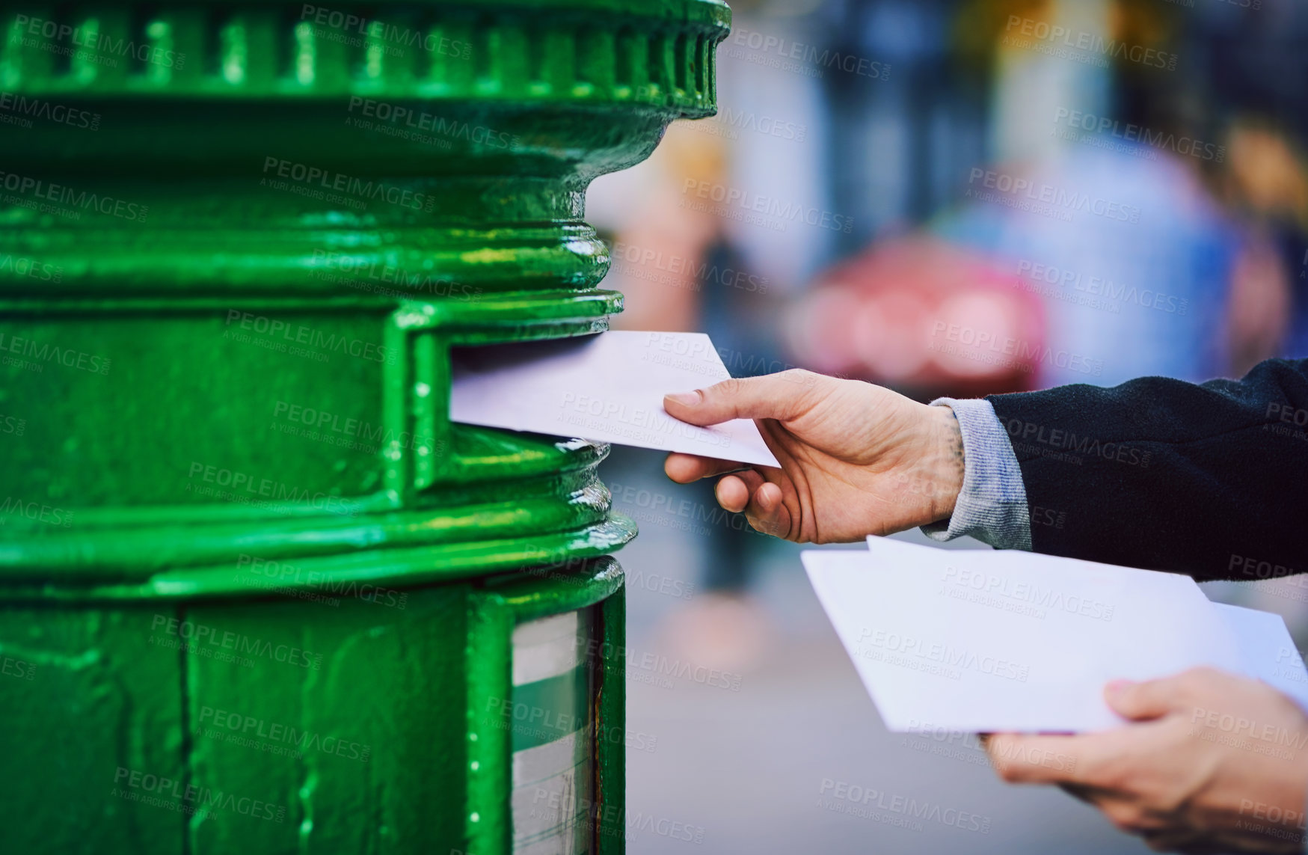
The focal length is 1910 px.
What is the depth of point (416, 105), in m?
0.757
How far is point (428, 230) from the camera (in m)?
0.785
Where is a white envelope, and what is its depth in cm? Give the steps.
Location: (1007, 636)
Edge pixels: (831, 620), (1235, 647)
Size in pixels = sqrt((1235 - 831)^2 + (647 - 620)^2) = 405 px
Real size ≈ 17.8 cm
Distance = focal length * real size / size in pixels = 1910 * 17.8 / 405 = 83.9 cm
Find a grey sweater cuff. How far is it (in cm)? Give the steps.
Location: (985, 482)
Edge pixels: (974, 399), (995, 548)
Size in pixels = sqrt((995 - 974)^2 + (548 - 399)^2) = 150 px
Real size ≈ 8.4 cm
Distance = focal length * real size / size in pixels = 1910 * 8.4 / 150 = 107.0 cm
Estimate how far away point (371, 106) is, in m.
0.752
